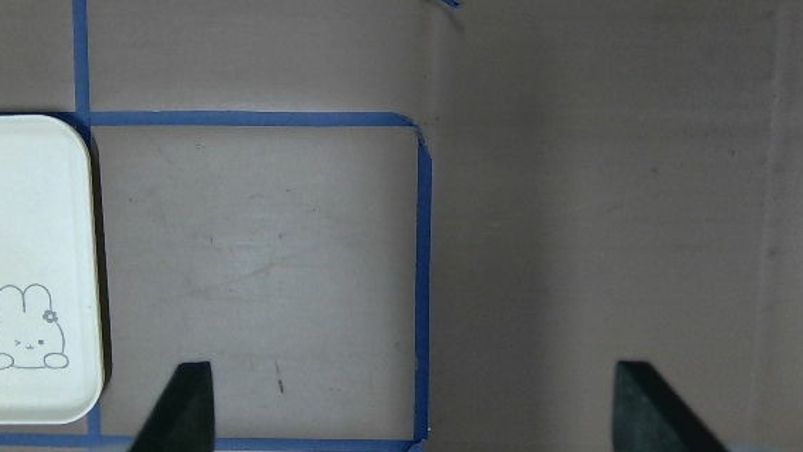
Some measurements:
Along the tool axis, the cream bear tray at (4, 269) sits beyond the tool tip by 306 millimetres.
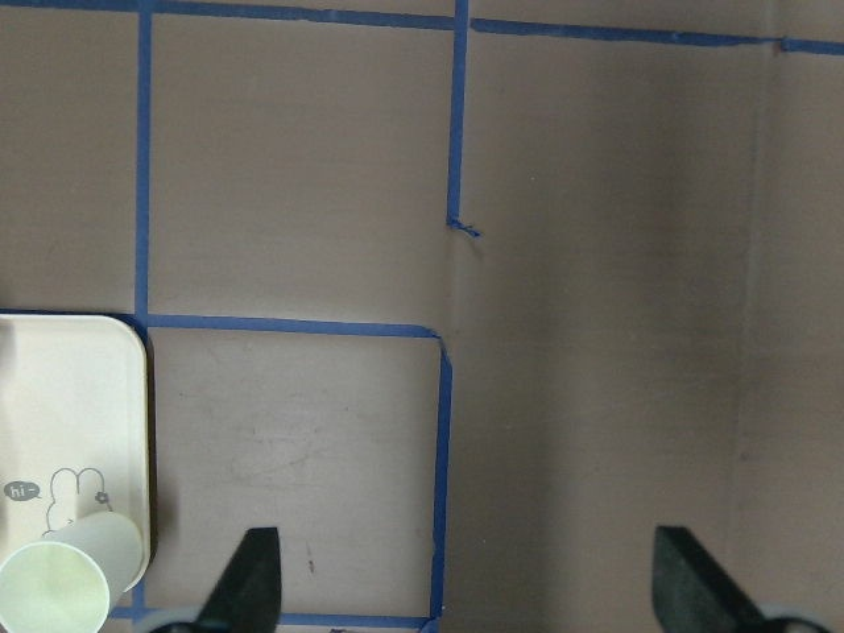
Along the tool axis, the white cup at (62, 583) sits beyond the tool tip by 259 millimetres.
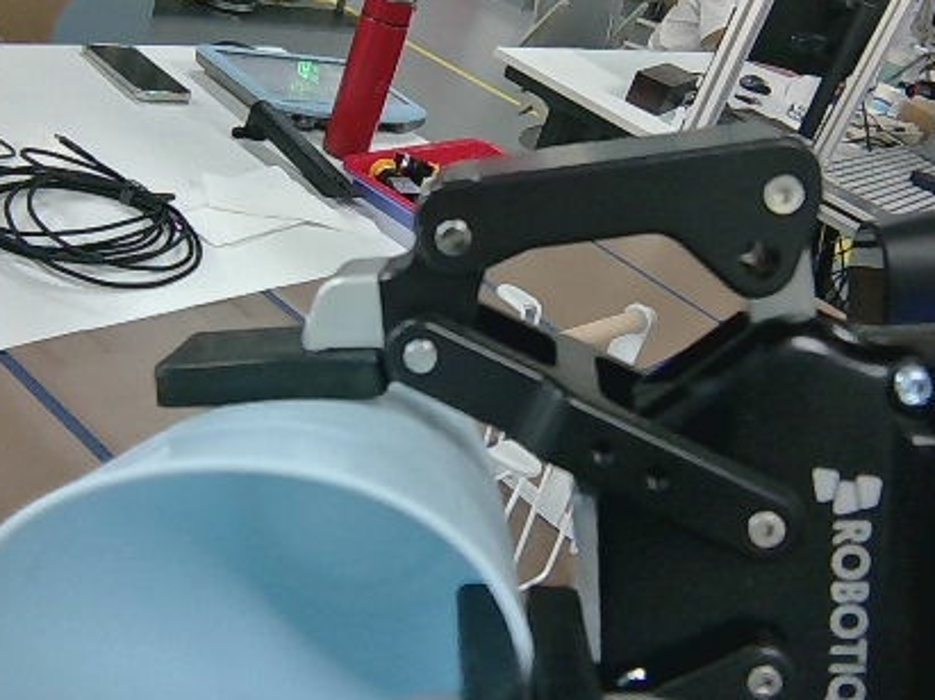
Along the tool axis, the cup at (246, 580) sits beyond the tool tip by 39 millimetres.
